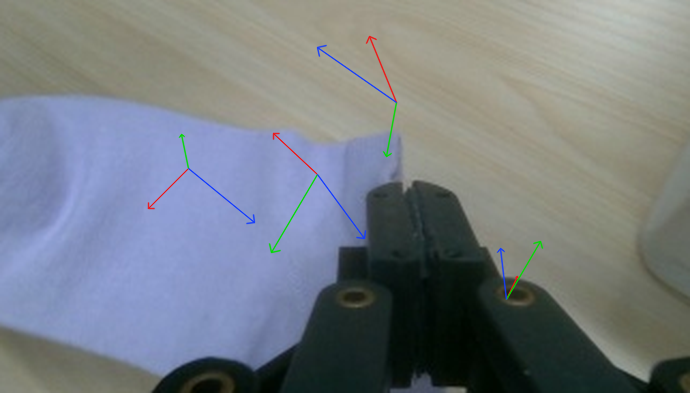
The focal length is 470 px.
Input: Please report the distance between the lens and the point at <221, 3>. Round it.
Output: It's about 26 centimeters away.
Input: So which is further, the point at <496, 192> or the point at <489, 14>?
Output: The point at <489, 14> is further away.
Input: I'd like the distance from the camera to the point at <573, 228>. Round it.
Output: It's about 17 centimeters away.
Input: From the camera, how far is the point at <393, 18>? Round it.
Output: About 23 centimeters from the camera.
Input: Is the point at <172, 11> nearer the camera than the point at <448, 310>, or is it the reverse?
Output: That's the point at <448, 310>.
